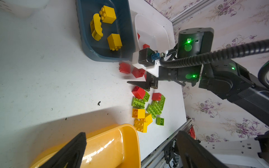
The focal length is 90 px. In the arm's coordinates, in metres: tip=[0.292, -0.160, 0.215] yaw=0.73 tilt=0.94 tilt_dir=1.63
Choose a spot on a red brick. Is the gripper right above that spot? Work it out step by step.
Red brick: at (125, 68)
Where the gripper would land: (82, 116)
Offset right in the picture ~ 0.123 m
Offset up in the picture ~ 0.152 m
Picture right, in the arm's axes = (cos(yaw), sin(yaw)) = (cos(0.73), sin(0.73)) = (0.745, 0.667)
Picture up, in the arm's axes = (-sin(yaw), cos(yaw)) = (-0.667, 0.745)
Move = offset right * picture right + offset up * picture up = 0.123 * (0.745, 0.667) + 0.152 * (-0.667, 0.745) = (-0.010, 0.195) m
New position = tip + move = (0.292, -0.160) + (-0.010, 0.195) = (0.282, 0.035) m
Distance to move = sqrt((-0.010)**2 + 0.195**2) = 0.195 m
Lined up (within 0.02 m)? 0.195 >= 0.02, so no
